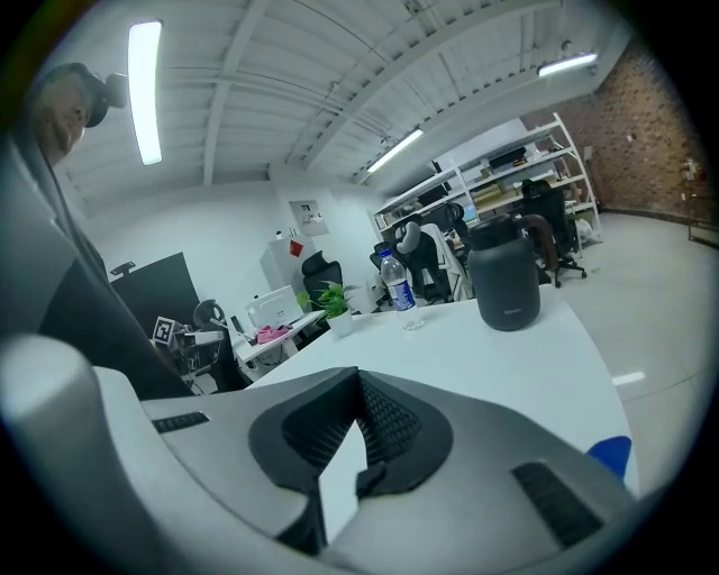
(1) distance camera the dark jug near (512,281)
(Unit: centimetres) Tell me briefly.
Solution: Maybe 25 cm.
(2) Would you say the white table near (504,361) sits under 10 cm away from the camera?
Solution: no
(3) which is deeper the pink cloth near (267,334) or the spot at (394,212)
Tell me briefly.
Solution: The farther one is the spot at (394,212).
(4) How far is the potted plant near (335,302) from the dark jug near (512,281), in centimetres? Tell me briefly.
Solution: ~52 cm
